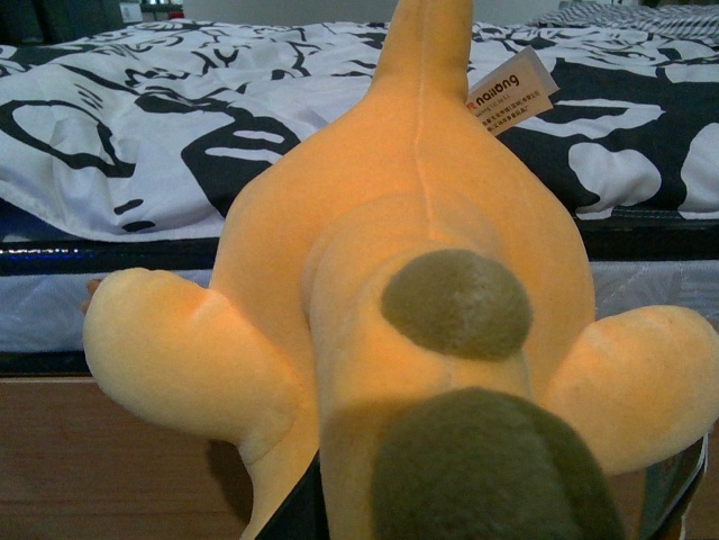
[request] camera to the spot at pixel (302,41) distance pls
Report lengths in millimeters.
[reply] 844
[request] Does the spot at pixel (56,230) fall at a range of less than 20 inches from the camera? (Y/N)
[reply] Y
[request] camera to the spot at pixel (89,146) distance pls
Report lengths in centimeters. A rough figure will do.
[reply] 24
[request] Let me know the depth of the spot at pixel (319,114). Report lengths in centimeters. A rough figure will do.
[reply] 28
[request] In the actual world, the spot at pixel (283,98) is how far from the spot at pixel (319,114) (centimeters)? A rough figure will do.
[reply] 6
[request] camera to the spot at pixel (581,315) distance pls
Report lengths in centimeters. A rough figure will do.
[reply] 12
